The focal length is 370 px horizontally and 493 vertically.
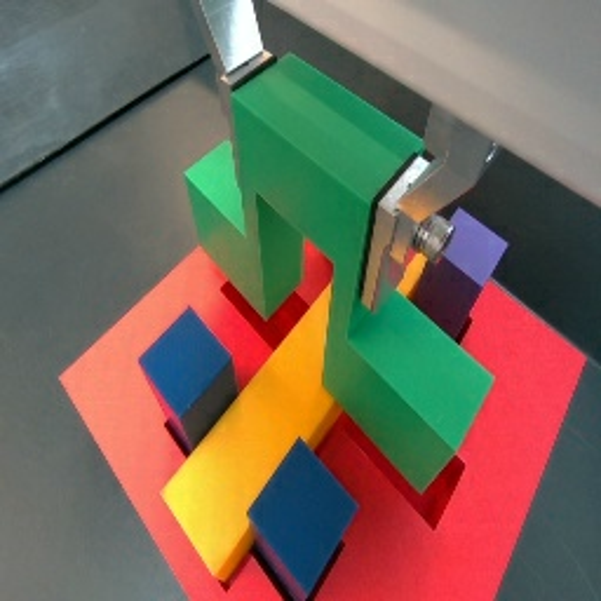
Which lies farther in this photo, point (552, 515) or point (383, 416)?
point (552, 515)

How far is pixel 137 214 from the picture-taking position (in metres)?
0.345

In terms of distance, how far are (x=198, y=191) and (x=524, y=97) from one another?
0.513 ft

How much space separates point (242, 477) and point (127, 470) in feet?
0.234

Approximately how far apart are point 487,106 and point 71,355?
304mm

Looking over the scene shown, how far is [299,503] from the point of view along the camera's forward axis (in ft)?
0.450

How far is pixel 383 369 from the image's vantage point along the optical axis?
143 mm

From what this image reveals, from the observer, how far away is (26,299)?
0.302 metres

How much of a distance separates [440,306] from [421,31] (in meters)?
0.158

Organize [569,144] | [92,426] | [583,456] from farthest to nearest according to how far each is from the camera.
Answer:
[583,456], [92,426], [569,144]

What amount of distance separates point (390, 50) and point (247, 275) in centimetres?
12.9

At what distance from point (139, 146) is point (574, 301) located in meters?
0.416

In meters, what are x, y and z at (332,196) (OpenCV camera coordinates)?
(0.012, -0.024, 0.115)

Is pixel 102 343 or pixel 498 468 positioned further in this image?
pixel 102 343

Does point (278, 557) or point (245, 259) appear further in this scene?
point (245, 259)

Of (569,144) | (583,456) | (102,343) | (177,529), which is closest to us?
(569,144)

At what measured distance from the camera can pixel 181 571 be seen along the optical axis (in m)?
0.175

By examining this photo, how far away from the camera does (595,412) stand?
0.273 m

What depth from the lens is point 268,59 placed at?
0.453ft

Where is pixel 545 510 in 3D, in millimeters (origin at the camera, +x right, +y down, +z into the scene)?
(168, 105, 242)

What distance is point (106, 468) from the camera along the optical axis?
0.808 ft

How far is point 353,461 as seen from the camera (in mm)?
199

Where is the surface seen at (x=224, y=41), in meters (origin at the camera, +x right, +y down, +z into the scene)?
(-0.025, -0.069, 0.129)
